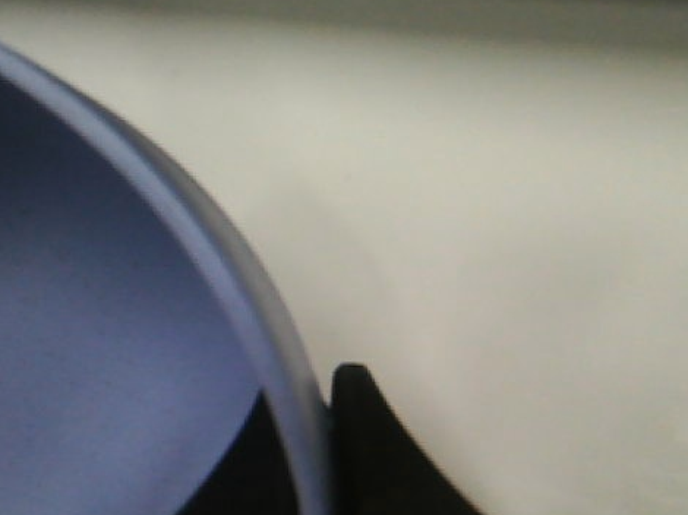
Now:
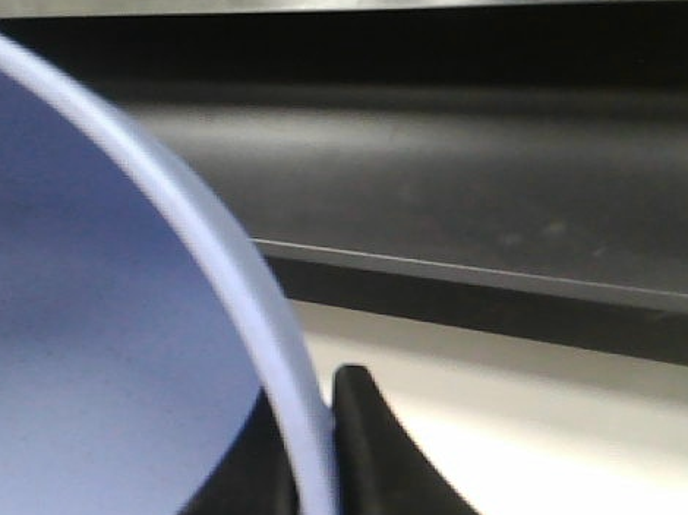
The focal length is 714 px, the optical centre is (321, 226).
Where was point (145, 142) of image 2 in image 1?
moved
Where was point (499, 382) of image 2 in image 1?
[577, 14]
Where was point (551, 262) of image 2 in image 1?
out of view
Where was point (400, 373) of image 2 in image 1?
[459, 21]
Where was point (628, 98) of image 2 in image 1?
out of view
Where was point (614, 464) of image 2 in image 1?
out of view
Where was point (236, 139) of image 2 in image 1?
out of view
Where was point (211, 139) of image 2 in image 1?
out of view
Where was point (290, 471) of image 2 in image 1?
on the gripper
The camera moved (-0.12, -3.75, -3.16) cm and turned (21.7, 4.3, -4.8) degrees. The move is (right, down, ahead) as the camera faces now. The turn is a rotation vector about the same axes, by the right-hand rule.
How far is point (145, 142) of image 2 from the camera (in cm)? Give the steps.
In image 1: it moved, so can't triangulate
Estimated depth ≈ 9.6 cm
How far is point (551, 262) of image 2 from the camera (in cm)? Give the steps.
In image 1: out of view, so can't triangulate
Estimated depth ≈ 28.7 cm
